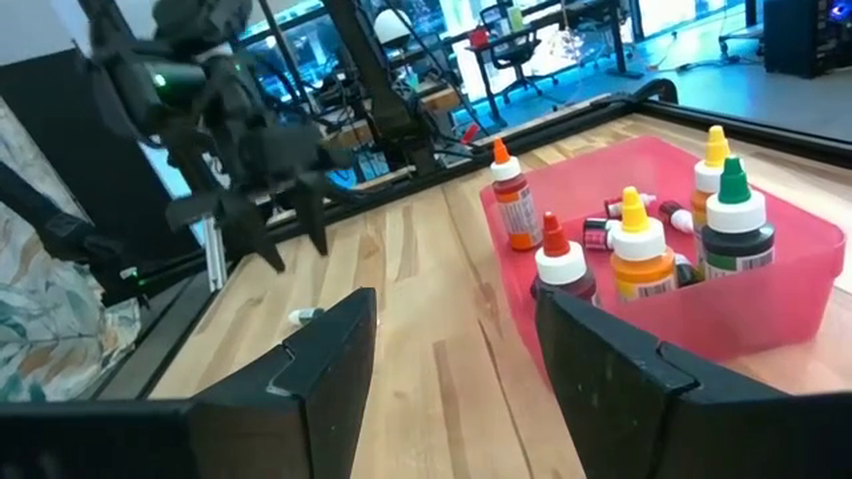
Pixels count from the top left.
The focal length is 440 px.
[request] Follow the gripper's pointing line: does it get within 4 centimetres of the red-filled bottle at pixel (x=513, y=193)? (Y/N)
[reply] N
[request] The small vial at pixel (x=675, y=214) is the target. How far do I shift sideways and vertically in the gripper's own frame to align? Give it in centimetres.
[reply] 21.4 centimetres to the right / 5.9 centimetres down
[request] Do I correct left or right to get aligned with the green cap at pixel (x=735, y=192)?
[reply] right
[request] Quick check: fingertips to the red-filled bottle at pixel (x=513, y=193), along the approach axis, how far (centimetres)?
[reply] 31.9 centimetres
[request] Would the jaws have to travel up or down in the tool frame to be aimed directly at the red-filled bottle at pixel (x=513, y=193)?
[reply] down
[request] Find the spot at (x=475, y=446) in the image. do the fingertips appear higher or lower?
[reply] higher
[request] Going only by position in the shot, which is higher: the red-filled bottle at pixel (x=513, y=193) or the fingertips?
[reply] the red-filled bottle at pixel (x=513, y=193)
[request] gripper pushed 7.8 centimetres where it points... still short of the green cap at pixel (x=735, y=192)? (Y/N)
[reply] Y
